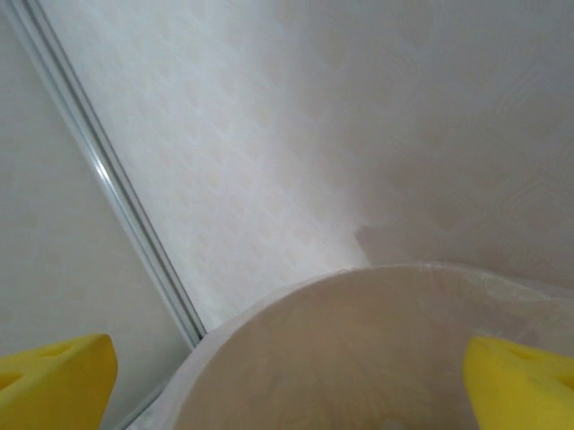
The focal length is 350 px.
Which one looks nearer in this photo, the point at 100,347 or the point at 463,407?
the point at 100,347

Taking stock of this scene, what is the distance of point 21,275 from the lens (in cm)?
55.5

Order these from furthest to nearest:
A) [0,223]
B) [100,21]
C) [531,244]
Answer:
1. [0,223]
2. [100,21]
3. [531,244]

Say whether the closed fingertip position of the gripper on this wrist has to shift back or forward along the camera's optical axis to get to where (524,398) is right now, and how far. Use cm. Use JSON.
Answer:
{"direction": "back", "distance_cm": 2.2}

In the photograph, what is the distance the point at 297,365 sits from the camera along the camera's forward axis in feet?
1.005

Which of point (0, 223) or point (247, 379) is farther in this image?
point (0, 223)

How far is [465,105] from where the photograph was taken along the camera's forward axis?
0.227 m

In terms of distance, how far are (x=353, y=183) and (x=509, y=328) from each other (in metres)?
0.162

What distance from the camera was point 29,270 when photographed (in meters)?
0.562

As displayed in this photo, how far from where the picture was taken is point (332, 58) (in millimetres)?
266

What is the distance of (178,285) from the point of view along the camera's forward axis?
2.399ft

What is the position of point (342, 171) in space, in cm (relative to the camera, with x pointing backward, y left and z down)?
(-31.6, -5.0, -4.2)

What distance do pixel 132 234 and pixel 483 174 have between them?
0.615m

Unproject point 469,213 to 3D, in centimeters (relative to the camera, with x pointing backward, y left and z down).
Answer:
(-26.3, -13.7, -0.3)

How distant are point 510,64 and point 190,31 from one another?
0.281m

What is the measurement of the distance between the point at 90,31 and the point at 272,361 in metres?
0.476

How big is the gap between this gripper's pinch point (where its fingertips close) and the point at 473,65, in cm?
20.9

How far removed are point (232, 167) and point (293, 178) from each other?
3.55 inches

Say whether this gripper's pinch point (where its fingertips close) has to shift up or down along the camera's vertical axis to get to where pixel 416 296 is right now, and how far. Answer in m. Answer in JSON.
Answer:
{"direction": "down", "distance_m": 0.028}

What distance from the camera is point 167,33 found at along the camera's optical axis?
0.367 metres

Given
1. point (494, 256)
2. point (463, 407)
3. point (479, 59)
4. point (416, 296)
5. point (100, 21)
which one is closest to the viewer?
point (479, 59)

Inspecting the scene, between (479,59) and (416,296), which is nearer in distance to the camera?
(479,59)

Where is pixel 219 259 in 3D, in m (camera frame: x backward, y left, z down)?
(-0.563, 0.107, 0.066)

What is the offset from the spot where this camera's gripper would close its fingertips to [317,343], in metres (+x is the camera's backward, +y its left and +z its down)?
(-0.217, -0.027, 0.075)

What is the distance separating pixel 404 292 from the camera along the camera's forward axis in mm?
294

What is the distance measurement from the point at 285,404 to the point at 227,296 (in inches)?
12.90

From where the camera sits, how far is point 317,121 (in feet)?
0.997
